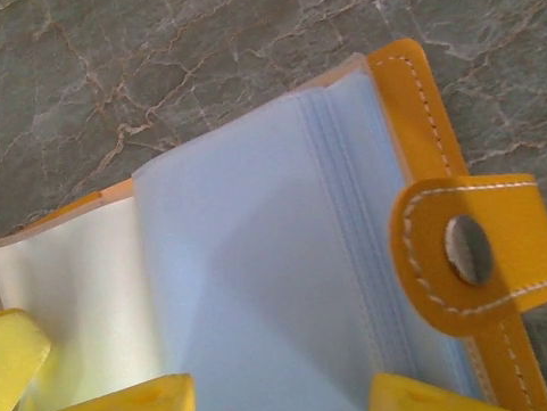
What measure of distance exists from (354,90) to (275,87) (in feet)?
0.109

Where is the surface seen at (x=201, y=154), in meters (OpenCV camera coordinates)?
(-0.018, -0.013, 0.112)

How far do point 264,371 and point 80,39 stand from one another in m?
0.137

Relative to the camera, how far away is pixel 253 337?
9.9 cm

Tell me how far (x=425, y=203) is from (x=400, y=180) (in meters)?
0.019

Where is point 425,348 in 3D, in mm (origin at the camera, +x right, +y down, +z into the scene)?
(30, 28, 85)

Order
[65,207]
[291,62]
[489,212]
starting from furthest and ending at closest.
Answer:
[65,207] → [291,62] → [489,212]

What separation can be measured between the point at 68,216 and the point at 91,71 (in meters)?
0.055

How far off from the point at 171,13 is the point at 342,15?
0.060 metres

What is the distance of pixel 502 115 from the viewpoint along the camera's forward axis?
0.098 m

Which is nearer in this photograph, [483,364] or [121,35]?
[483,364]

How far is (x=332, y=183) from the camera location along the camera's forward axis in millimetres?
95

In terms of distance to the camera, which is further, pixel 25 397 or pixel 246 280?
pixel 25 397

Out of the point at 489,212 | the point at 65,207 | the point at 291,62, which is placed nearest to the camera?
the point at 489,212

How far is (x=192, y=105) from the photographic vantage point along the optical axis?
13.7cm

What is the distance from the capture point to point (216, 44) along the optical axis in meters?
0.137

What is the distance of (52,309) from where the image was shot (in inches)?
5.29

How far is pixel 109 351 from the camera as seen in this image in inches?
4.84

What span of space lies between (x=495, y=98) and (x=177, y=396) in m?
0.091

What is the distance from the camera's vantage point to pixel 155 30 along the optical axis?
0.490ft

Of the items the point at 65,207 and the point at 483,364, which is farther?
the point at 65,207

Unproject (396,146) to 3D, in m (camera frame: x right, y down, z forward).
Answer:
(0.026, -0.012, 0.093)

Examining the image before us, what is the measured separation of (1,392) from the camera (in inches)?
4.38
